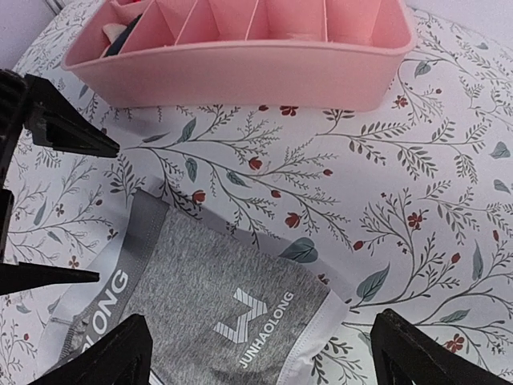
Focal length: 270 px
What lateral correction lines the TCP up with the pink divided tray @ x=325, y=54 (m)? Roughly is fine. Number only. Use signs: + is right. -> 0.04
how far in front of the tool tip is the pink divided tray, along the approach
Give it in m. Roughly is fine. Number only. -> 0.12
